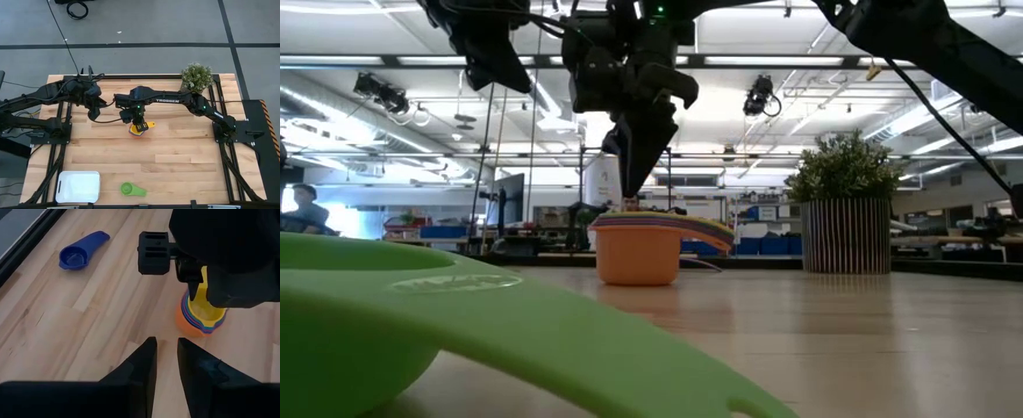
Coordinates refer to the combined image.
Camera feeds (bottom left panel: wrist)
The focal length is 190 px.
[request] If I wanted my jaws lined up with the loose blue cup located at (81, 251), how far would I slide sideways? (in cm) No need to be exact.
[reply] Left 16 cm.
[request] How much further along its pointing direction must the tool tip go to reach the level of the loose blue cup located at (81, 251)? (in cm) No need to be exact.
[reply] Roughly 30 cm.
